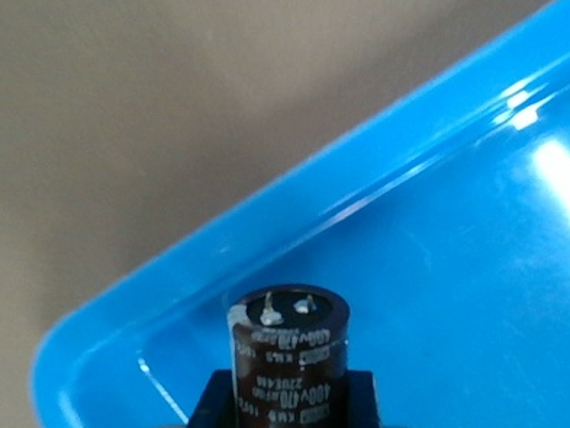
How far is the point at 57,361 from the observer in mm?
176

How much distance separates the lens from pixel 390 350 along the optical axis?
18.9 centimetres

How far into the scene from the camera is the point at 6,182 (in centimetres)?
19.8

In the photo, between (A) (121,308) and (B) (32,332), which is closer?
(A) (121,308)

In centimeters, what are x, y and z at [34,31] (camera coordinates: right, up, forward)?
(-7.8, 5.7, 18.0)

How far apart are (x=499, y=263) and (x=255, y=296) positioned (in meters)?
0.080

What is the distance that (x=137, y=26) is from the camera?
17.4cm

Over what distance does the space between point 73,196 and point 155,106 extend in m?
0.044

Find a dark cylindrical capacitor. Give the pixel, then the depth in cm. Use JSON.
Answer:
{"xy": [285, 388], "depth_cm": 13.2}

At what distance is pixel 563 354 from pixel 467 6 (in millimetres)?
115

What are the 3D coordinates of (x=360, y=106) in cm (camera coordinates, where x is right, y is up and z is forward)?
(2.3, 3.3, 17.0)

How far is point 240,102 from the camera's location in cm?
17.6

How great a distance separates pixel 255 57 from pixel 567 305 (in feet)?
0.411

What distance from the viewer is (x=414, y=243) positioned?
0.574 feet

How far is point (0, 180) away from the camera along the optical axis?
0.649 ft

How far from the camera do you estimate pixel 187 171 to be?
0.608 ft

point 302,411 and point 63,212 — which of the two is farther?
point 63,212

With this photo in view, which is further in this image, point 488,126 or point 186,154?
point 186,154
